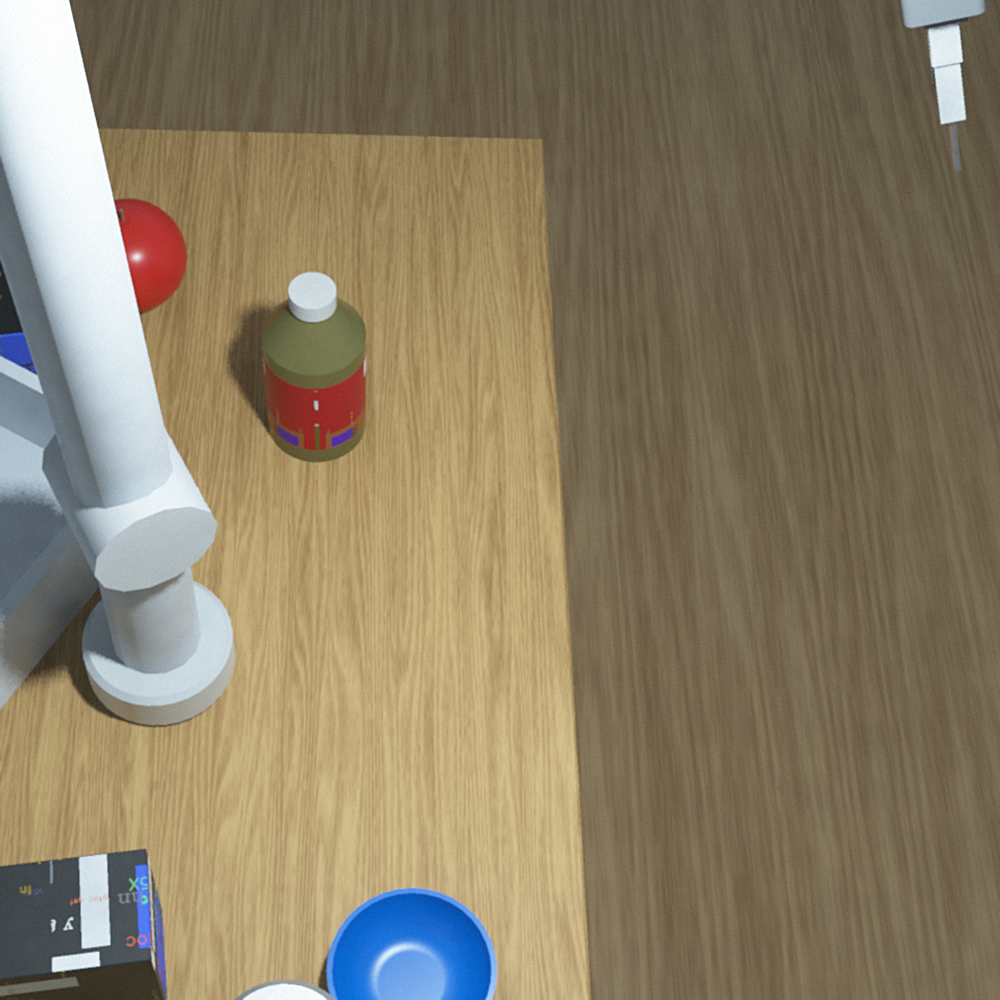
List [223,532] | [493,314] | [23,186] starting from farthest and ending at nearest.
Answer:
[493,314]
[223,532]
[23,186]

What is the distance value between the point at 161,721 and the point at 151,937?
0.611 feet

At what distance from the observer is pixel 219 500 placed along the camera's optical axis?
121.3 centimetres

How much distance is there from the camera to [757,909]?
5.610ft

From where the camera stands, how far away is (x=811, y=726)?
1819 millimetres

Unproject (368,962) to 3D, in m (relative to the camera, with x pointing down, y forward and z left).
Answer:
(0.268, 1.041, 0.076)

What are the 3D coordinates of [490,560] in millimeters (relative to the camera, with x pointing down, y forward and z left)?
(40, 1201, 6)

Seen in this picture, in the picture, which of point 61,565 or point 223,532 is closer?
point 61,565

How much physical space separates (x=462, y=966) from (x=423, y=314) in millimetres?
488

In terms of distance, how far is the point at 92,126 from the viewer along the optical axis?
2.418ft

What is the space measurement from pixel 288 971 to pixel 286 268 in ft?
1.74

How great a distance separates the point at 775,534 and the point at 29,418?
3.173 ft

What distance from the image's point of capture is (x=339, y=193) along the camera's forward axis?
1.37m

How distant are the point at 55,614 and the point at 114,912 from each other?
0.790 ft

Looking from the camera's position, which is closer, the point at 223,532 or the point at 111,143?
the point at 223,532

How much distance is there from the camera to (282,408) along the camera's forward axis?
3.916 feet

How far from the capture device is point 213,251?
133.1 cm

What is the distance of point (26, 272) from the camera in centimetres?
78.1

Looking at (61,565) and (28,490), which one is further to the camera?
(28,490)

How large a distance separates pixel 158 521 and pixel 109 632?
0.635 ft

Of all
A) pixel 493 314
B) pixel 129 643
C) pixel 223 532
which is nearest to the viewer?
pixel 129 643

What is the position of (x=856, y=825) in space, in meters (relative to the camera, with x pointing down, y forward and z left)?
(0.319, 1.763, -0.349)

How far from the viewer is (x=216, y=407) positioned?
1.25 meters
